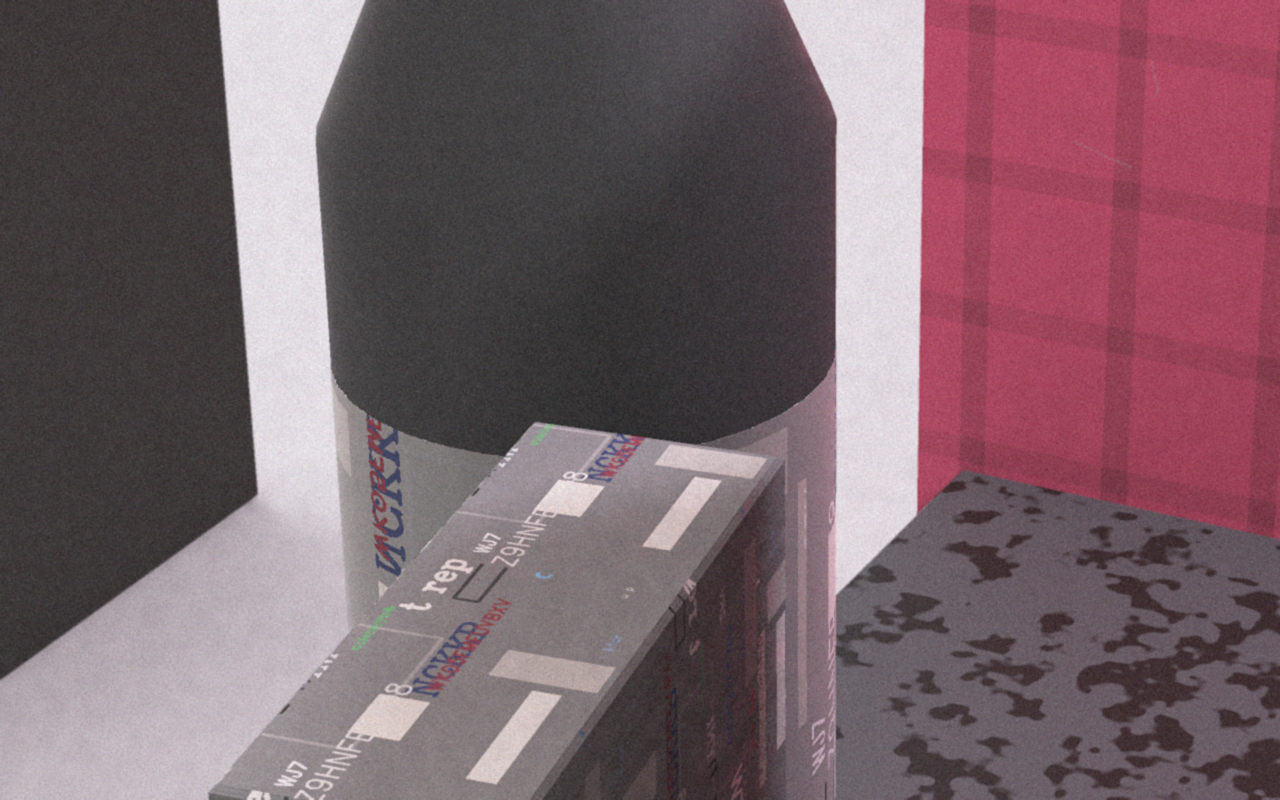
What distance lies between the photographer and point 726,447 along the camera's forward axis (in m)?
0.478

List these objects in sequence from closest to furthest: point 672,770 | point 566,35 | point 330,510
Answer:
point 672,770
point 566,35
point 330,510

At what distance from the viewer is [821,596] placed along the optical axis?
508 millimetres

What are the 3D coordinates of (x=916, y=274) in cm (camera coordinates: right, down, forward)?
(24.2, -11.0, 294.4)

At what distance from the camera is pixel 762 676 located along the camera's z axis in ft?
1.412

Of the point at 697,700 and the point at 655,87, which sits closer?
the point at 697,700

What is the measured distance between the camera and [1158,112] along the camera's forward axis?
2.407ft

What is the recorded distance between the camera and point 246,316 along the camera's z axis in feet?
9.499

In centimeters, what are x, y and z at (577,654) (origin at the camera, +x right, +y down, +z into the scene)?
(-0.7, 2.9, 38.2)

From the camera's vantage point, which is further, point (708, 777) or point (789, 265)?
point (789, 265)

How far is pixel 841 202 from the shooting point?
309.7 centimetres

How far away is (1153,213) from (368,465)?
0.301m

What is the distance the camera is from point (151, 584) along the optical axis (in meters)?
2.466

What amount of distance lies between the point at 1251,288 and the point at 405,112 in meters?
0.323

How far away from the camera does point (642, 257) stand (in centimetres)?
46.0

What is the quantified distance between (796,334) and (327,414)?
225.3 centimetres

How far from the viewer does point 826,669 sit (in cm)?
51.6

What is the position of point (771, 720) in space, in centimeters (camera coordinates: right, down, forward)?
(1.7, 4.2, 43.7)

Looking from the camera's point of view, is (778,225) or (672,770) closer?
(672,770)

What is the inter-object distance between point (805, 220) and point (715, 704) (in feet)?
0.296

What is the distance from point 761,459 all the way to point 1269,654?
31.6cm

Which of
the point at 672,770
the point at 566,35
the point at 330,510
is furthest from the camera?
the point at 330,510

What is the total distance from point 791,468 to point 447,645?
0.115m
